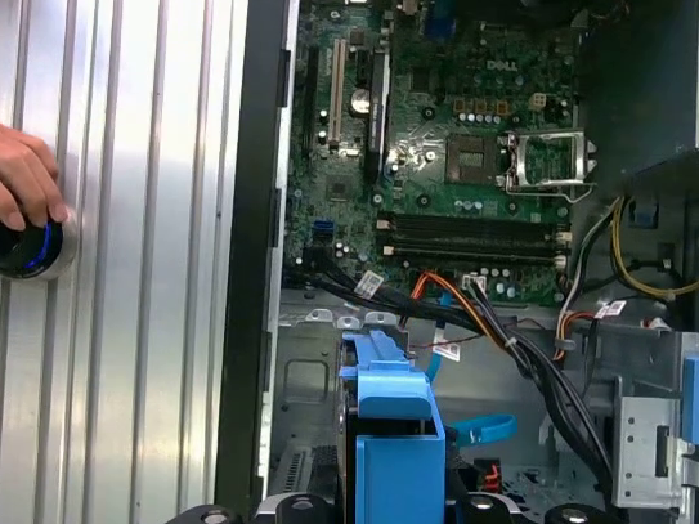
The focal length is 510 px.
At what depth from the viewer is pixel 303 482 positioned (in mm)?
343

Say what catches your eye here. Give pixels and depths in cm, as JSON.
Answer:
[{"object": "blue-ringed knob", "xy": [16, 246], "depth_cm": 38.7}]

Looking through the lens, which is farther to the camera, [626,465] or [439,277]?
[439,277]

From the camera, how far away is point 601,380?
16.91 inches

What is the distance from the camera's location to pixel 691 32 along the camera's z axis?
30.3 cm

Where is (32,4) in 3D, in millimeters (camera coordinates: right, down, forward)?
(-280, -228, 452)

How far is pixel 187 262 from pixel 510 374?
0.29 m

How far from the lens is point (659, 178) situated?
361mm

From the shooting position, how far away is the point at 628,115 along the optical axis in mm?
365

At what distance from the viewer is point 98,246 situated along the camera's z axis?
0.44m

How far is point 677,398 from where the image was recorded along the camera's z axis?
28.0cm

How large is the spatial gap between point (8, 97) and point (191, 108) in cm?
16.0

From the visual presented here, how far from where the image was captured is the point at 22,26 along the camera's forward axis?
0.45 m

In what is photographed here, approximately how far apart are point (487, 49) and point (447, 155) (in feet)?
0.33

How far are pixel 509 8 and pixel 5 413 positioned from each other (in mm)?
519

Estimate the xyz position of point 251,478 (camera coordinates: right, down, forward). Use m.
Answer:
(-0.051, 0.112, 0.261)

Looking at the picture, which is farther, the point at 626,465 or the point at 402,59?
the point at 402,59

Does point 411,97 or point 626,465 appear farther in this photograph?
point 411,97
